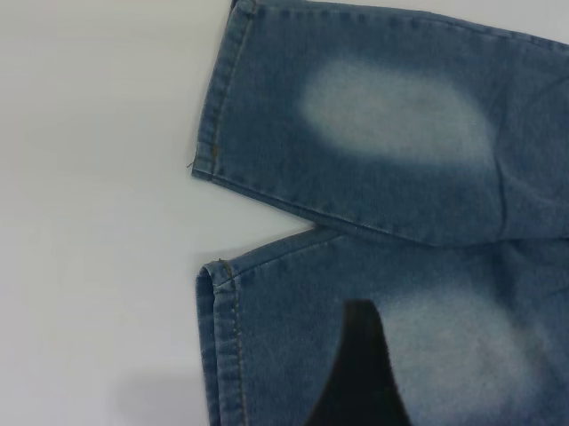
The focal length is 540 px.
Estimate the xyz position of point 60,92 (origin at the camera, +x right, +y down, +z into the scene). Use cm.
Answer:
(-19.0, -10.6, 45.6)

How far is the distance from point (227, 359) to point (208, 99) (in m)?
0.22

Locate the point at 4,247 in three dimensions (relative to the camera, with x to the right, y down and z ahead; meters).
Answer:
(-0.213, 0.020, 0.410)

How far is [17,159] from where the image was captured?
1.419 feet

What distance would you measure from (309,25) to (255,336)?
0.29m

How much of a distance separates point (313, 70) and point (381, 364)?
430mm

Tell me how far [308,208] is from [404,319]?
0.12 meters

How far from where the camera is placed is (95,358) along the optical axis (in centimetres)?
39.4

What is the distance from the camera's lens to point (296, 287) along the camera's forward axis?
42.8 centimetres

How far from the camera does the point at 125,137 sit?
451 mm

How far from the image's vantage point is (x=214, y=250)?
431 mm

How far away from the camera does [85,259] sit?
41.5 cm

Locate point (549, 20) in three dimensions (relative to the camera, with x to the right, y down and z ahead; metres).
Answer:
(0.264, -0.203, 0.559)

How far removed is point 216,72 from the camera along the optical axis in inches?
19.00

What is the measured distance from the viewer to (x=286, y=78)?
0.49 m

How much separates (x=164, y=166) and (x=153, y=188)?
0.02 metres

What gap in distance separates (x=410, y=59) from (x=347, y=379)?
1.543 feet

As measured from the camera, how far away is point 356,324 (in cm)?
11.3
